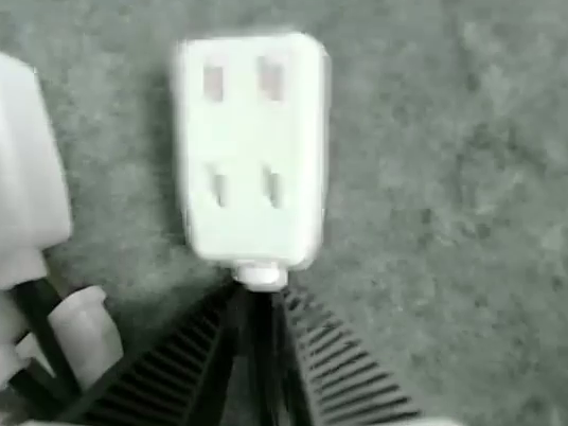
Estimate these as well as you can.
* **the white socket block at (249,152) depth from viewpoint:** 9.8cm
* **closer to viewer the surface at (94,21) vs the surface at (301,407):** the surface at (301,407)
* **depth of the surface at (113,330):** 10.9cm
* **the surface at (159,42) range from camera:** 11.1cm
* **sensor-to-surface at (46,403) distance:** 10.8cm
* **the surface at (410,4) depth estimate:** 10.3cm
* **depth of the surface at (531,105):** 10.1cm
